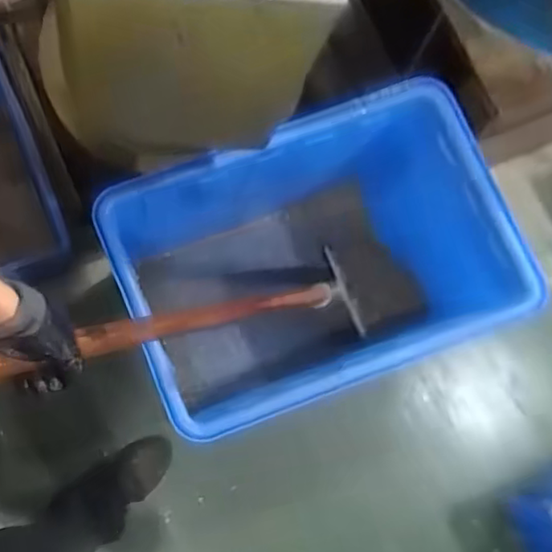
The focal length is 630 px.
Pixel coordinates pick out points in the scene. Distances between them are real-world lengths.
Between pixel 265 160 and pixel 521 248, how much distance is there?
46.1 centimetres

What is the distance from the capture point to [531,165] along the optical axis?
5.439 feet

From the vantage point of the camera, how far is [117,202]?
1.09 m

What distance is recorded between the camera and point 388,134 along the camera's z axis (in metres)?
1.35

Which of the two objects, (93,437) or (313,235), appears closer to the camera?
(93,437)

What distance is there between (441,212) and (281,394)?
0.53 m

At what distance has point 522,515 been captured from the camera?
1327 millimetres

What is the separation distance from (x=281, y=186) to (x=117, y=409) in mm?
568

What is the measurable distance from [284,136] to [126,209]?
30.6 cm

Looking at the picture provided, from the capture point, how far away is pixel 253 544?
1.23 meters

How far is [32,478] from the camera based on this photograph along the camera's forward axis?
3.965 ft

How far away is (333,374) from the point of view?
1.12 metres

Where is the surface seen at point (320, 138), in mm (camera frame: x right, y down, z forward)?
(59, -239, 1212)

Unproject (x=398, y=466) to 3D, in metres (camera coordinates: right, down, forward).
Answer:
(0.218, 0.375, 1.283)

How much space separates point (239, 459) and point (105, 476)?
0.28 meters

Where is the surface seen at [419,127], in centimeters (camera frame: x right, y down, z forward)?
(24.1, -26.9, 132.3)

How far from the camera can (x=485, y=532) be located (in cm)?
138.5

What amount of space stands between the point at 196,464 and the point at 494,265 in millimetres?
693

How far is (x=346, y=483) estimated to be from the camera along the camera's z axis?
1.27 m
